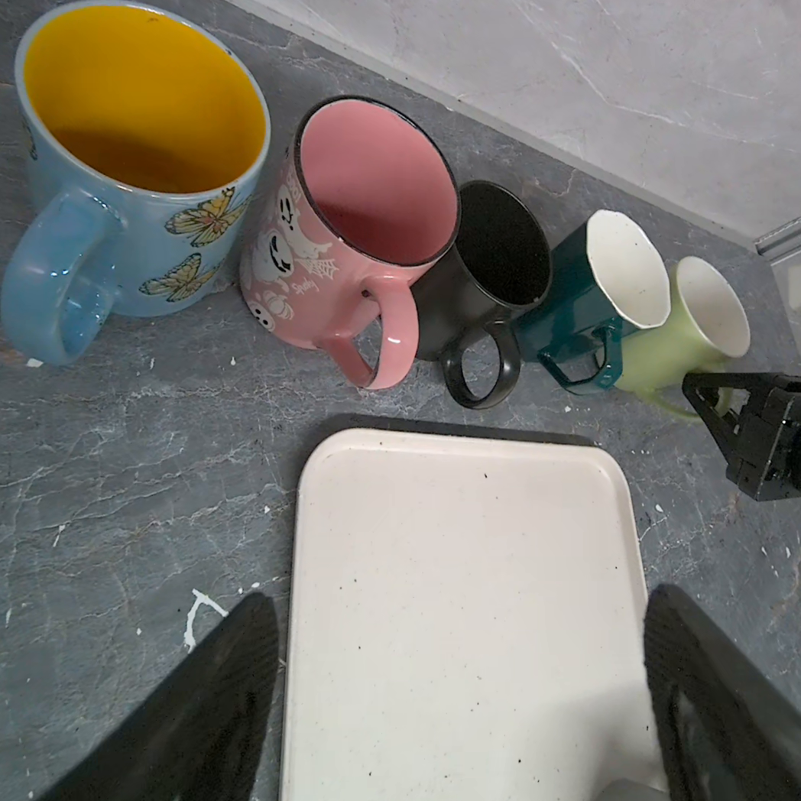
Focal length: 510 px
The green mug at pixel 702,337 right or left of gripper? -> Right
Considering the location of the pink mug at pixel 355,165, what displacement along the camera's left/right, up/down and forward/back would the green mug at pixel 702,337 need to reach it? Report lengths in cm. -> 23.3 centimeters to the left; 8.8 centimeters up; 9.7 centimeters back
